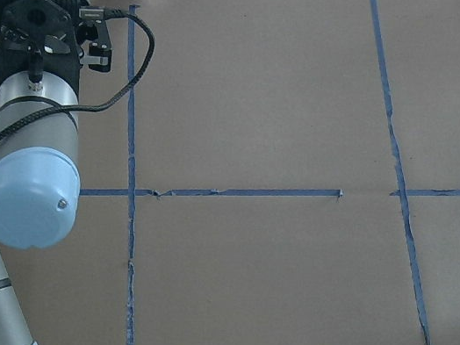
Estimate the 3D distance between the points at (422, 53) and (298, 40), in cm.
19.9
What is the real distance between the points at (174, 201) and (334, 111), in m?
0.293
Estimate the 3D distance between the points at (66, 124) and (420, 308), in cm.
57.3
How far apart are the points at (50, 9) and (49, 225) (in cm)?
18.4
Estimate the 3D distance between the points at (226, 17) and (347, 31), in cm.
19.7
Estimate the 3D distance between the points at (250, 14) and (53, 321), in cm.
60.5
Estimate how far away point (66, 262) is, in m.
0.854
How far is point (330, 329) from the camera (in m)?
0.827
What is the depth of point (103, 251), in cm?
86.4
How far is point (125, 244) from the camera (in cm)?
86.5
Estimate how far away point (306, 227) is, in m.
0.882
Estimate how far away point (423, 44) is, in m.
0.991
